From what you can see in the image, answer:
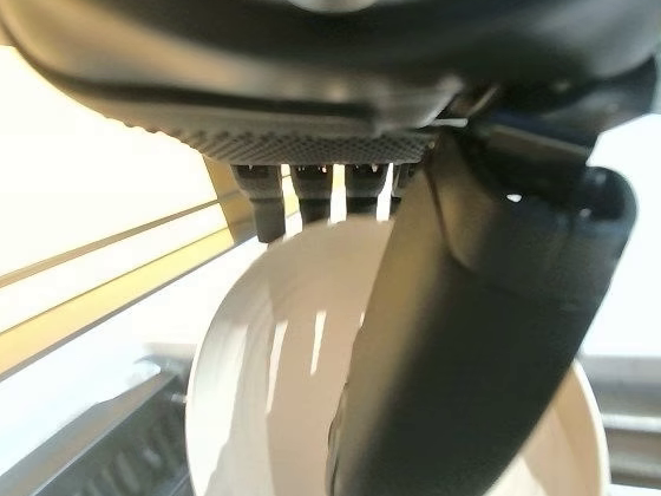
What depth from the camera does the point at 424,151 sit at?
0.072 metres

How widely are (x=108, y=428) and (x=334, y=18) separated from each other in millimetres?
259

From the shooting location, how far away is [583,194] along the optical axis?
0.190 ft

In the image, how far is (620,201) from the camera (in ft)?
0.190

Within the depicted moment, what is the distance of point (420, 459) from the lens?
2.98 inches

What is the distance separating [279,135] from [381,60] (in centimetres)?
2.8

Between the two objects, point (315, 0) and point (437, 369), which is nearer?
point (315, 0)

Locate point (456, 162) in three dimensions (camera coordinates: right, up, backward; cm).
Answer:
(2.1, 1.4, -6.0)

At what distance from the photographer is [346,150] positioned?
0.082 m

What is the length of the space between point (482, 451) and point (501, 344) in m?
0.027

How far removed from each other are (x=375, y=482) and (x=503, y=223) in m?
0.066

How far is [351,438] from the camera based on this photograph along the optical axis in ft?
0.273

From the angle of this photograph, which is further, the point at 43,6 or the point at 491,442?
the point at 491,442

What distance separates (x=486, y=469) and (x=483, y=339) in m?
0.034

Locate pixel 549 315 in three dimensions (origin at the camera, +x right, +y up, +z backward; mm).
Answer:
(39, -12, -61)

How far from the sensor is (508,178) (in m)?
0.060

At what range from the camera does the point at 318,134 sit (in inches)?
2.82

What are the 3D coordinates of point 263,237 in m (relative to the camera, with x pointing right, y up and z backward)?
(-0.028, 0.004, -0.152)

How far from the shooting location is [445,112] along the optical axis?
62mm

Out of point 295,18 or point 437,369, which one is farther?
point 437,369

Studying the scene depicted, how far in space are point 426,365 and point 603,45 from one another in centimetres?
5.8
